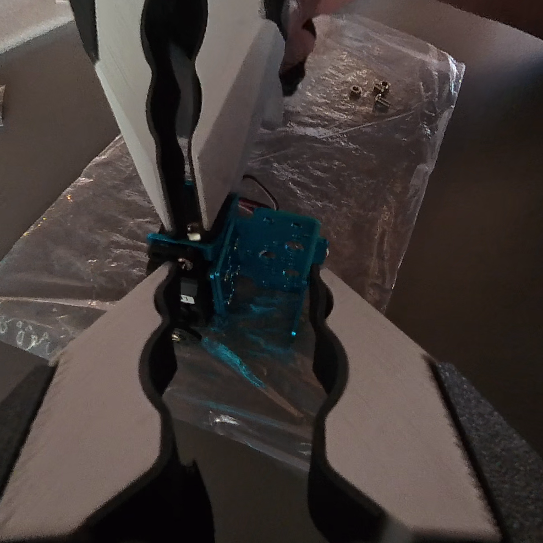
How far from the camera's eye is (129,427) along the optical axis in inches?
2.94

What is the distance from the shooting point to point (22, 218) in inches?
8.90

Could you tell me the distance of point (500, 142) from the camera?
283 millimetres

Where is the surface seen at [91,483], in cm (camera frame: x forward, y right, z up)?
(6.4, -2.8, -3.4)

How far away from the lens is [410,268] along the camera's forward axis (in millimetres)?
223

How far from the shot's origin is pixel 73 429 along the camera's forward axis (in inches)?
2.90

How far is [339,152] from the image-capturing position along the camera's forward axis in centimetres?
26.8

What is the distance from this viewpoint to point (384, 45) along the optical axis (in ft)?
1.10

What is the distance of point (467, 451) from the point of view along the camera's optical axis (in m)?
0.07

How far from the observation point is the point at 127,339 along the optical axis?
0.318 ft
